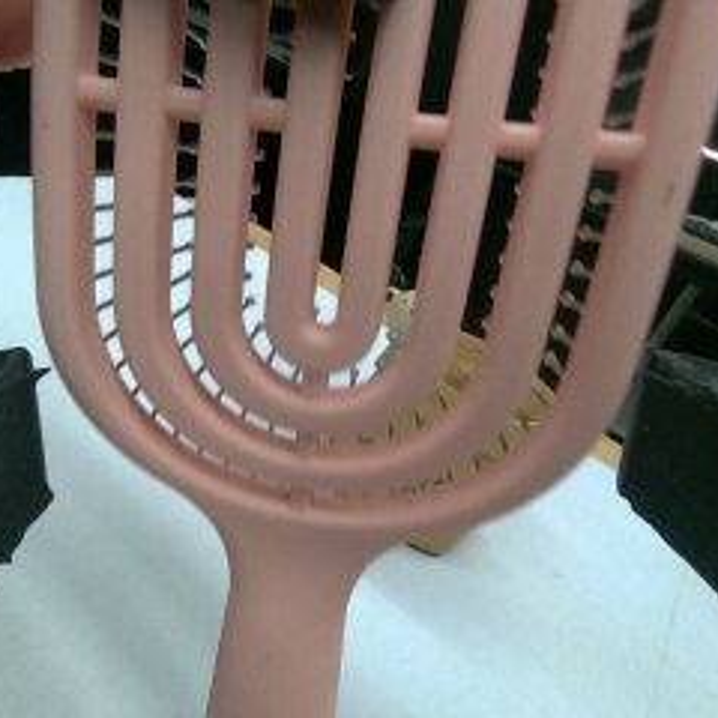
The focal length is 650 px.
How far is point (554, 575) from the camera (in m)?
0.305
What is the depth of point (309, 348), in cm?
8.1
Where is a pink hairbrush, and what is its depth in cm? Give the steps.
Location: (237, 399)
Endpoints: (55, 359), (635, 359)
Apparent span = 635 - 55 = 580 px
Actual span: about 7.0 cm
Distance = focal length * actual span / apparent span = 650 * 7.0 / 580 = 7.8 cm
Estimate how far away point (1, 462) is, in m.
0.081
